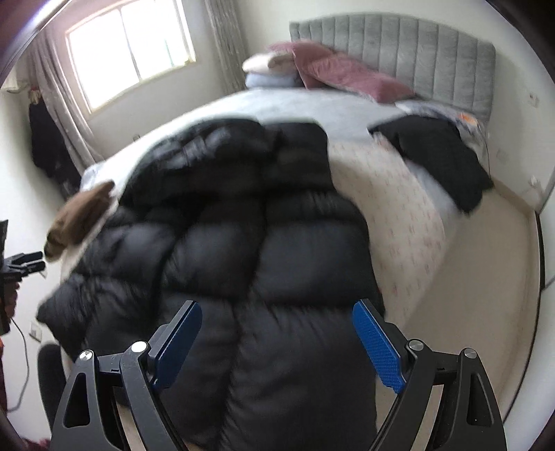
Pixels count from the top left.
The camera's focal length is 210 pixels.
Q: Determine whether the surface at <255, 136> is positioned at a distance of less than 50 cm from the camera.
a) Yes
b) No
A: a)
Q: What is the depth value of the surface at <211, 70>?
a) 177.9 cm
b) 95.3 cm
A: a)
Q: If you measured from the camera, would the surface at <345, 296> or the surface at <239, 216> be closer?
a) the surface at <345, 296>
b) the surface at <239, 216>
A: a)
Q: From where this photo was taken, how far away is the surface at <407, 265>?
a) 31.3 cm
b) 14.7 cm
A: a)
Q: From where this photo was taken, how far away is the surface at <399, 219>?
a) 9.9 cm
b) 19.1 cm
c) 5.1 cm
d) 37.1 cm
A: d)
Q: I'd like the distance from the camera to the surface at <306, 128>.
a) 20.0 cm
b) 42.3 cm
c) 89.3 cm
A: b)
